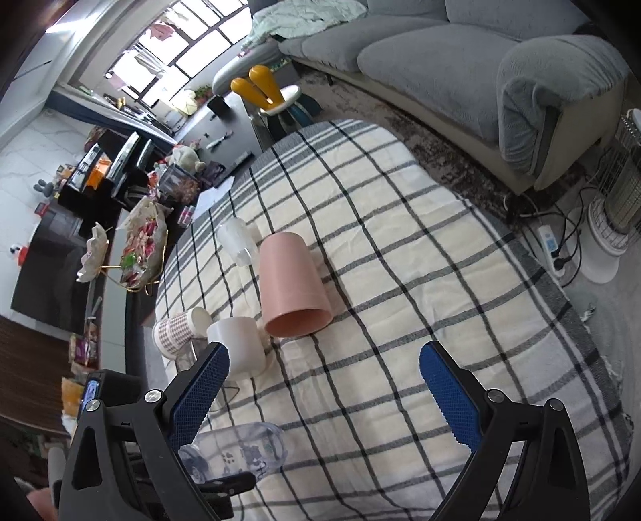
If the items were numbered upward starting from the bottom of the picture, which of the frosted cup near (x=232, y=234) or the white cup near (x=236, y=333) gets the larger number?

the frosted cup

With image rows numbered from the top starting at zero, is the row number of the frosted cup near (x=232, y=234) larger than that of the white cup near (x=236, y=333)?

no

